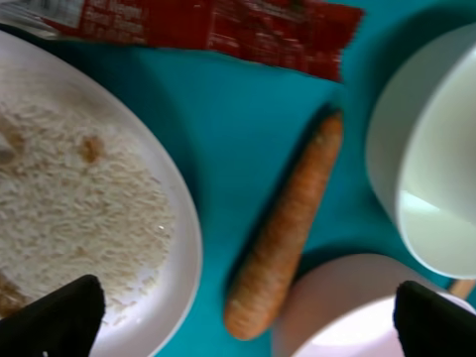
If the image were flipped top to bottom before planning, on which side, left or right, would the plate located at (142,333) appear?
left

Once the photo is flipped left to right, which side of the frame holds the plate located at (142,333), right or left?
right

